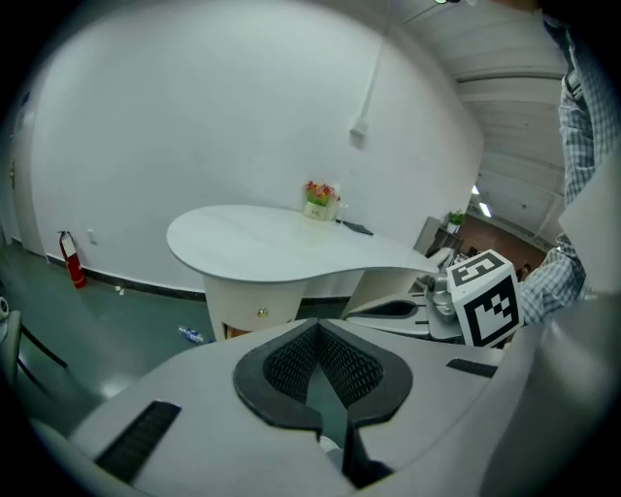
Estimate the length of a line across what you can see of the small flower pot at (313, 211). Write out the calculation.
Actual span ~ 12.8 cm
Edge pixels: (304, 208), (328, 215)
Span in the image = sqrt((328 - 304)**2 + (215 - 208)**2) = 25 px
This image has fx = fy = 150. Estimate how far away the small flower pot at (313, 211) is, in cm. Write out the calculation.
Depth = focal length * actual span / span in the image = 150 * 12.8 / 25 = 76.8 cm
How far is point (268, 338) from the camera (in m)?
0.074
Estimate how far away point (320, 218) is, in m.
0.758
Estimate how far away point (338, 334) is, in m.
0.082
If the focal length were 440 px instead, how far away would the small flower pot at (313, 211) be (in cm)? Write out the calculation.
Depth = focal length * actual span / span in the image = 440 * 12.8 / 25 = 225.3 cm
